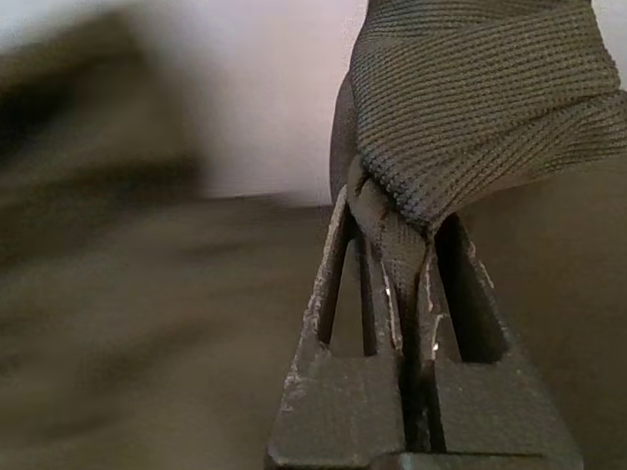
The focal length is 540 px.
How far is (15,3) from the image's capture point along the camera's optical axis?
0.298 metres

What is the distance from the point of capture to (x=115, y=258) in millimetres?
227

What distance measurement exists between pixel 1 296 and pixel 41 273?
1.8 cm

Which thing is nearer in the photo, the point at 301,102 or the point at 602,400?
the point at 602,400

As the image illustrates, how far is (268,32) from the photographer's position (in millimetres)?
268

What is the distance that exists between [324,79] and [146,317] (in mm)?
136

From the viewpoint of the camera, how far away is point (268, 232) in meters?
0.225

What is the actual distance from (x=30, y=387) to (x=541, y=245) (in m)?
0.205

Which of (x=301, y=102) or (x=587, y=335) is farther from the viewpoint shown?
(x=301, y=102)

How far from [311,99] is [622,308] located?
0.530 ft

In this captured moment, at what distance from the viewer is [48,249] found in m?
0.230

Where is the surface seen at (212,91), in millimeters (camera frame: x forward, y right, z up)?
(267, -50, 72)

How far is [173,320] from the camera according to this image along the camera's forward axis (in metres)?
0.215

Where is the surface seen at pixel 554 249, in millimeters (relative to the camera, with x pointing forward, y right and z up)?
(201, 92, -6)

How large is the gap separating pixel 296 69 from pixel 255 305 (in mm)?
121

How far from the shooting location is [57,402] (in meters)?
0.213

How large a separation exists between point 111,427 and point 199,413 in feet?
0.114

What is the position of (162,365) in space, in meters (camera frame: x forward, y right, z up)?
(0.210, -0.057, -0.049)

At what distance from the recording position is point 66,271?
0.227m

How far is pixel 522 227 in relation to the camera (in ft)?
0.666
